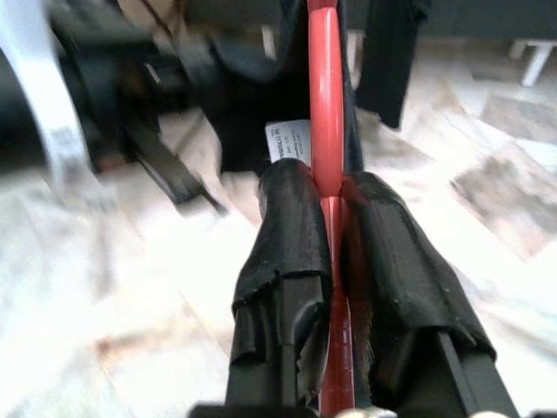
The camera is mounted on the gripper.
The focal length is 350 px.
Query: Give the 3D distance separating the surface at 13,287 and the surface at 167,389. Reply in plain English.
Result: ~23.3 inches
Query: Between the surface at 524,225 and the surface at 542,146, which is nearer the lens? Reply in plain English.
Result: It's the surface at 524,225.
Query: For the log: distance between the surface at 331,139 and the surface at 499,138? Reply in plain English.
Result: They're about 55.3 inches apart.
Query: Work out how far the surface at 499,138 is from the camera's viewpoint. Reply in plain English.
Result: Roughly 49.3 inches.
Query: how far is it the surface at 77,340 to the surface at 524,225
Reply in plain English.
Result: It's about 49.2 inches.
